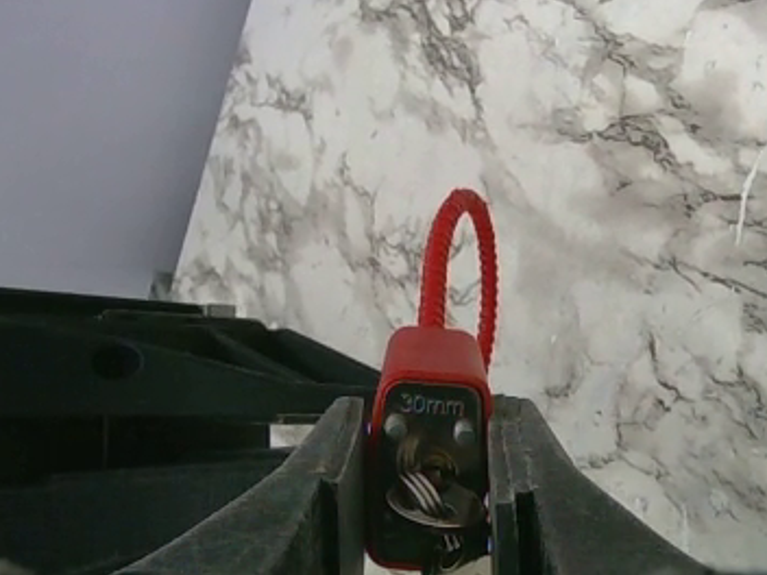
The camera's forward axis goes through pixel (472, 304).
Q: Suppose the fingertips of the gripper sit at the origin. Along the camera axes, x right, y down, z forward, where is the silver key, in cm?
A: (0.3, 1.2, -1.5)
Q: Using the camera's axis convention (x right, y down, z forward), give the vector in cm that goes from the gripper's fingertips to the small red padlock.
A: (0.0, -0.4, -1.4)
